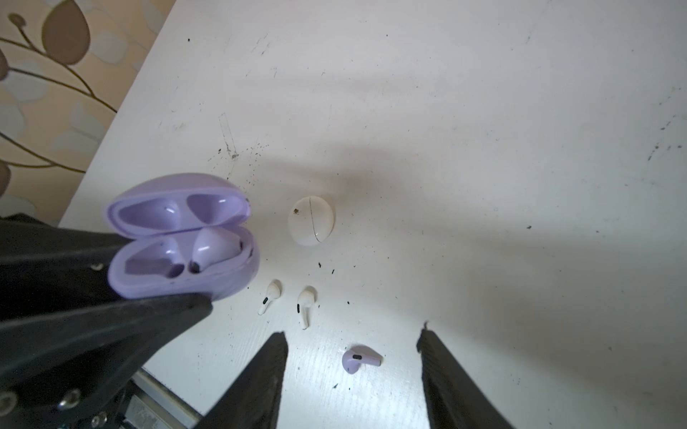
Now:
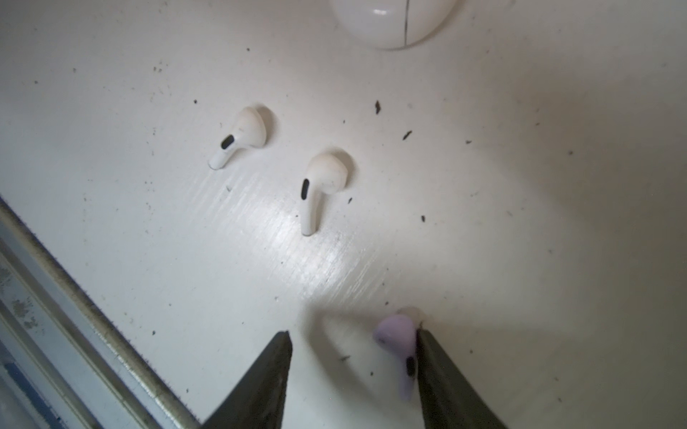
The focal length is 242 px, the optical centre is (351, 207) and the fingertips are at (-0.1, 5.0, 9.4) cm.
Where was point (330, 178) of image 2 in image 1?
[306, 300]
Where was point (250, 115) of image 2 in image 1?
[272, 285]
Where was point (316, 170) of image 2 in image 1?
[300, 299]
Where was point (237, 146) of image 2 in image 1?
[269, 300]
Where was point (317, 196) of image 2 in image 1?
[304, 309]
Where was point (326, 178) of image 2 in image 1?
[305, 300]
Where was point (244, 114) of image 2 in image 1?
[269, 286]
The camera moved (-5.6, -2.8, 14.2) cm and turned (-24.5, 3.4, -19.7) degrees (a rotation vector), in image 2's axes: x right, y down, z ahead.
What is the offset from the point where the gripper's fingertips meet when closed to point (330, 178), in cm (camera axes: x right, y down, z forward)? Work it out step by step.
Same point in image 1: (306, 300)
Lens distortion: small
With the camera's turn undone = (306, 300) rotated by (24.5, -3.4, 19.7) degrees = (283, 173)
Parallax in x = 283 - 330 = -47 px
Pixels from centre = 283 - 351 = -68 px
Depth = (focal length * move right - pixels from centre * move ahead) / parallax = (242 * (-5.6) - (-68) * 14.2) / (-47) = (-1355.2 - (-965.6)) / (-47) = -389.6 / (-47) = 8.3 cm
Right of the camera = (x - centre x) * depth / focal length = (330 - 351) * 8.3 / 242 = -0.7 cm
Down from the camera = (y - centre y) * depth / focal length = (178 - 207) * 8.3 / 242 = -1.0 cm
From the fingertips = (right, down, depth) - fingertips = (-0.7, -1.0, 8.3) - (-0.1, 5.0, 9.4) = (-0.6, -6.0, -1.1) cm
Would closing now pinch that exact spot? no
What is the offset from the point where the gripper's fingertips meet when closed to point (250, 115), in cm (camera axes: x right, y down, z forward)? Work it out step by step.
Same point in image 1: (272, 285)
Lens distortion: small, but non-square pixels can throw off triangulation
Depth by eye ~ 9.8 cm
Right of the camera ~ -4.1 cm
Down from the camera ~ -3.5 cm
From the fingertips = (right, down, depth) - fingertips = (-4.1, -3.5, 9.8) - (-0.1, 5.0, 9.4) = (-4.0, -8.5, 0.4) cm
Would closing now pinch that exact spot? no
